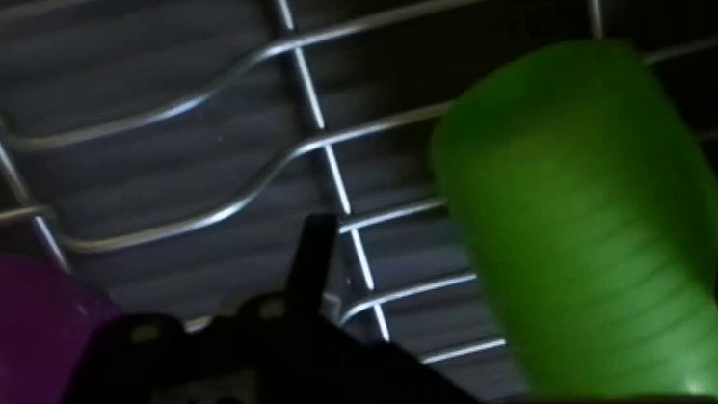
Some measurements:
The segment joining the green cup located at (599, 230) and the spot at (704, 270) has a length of 2.5cm.
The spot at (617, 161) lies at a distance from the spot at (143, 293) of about 15.8cm.
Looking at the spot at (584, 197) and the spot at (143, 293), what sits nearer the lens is the spot at (584, 197).
